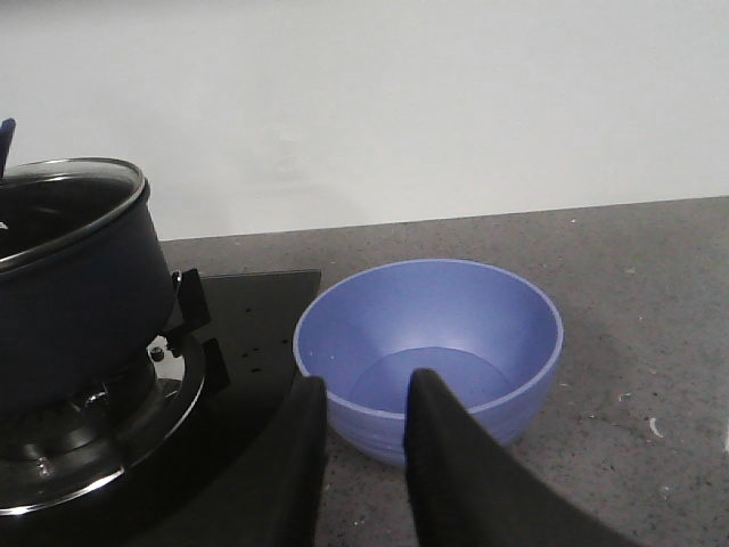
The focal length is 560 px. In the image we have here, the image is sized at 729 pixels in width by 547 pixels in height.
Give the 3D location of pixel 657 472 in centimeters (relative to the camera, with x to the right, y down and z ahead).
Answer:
(15.3, 11.1, 29.8)

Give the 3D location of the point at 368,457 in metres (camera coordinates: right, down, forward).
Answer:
(0.000, 0.115, 0.330)

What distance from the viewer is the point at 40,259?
0.271 m

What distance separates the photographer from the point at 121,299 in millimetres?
313

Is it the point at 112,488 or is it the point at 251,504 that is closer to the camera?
the point at 251,504

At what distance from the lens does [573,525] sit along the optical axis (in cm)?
6.4

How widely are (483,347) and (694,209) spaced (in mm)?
316

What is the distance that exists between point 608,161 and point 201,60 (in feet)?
1.352

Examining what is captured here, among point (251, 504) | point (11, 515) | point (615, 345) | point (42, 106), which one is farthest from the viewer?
point (42, 106)

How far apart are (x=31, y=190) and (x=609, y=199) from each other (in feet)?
1.710

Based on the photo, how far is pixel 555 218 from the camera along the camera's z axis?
22.35 inches

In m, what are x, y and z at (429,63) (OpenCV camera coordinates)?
(0.059, -0.190, 0.537)

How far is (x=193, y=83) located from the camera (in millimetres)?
543

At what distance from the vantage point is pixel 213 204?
1.992 ft

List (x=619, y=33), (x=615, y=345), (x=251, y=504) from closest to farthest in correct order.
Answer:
(x=251, y=504) < (x=615, y=345) < (x=619, y=33)

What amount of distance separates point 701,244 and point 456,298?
256mm

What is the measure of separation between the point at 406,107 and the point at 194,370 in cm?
32.4

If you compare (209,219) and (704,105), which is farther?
(209,219)

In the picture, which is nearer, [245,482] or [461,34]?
[245,482]

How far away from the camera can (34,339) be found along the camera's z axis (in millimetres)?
282

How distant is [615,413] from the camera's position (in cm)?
33.6

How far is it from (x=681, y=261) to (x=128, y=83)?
20.93 inches

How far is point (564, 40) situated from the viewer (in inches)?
20.51
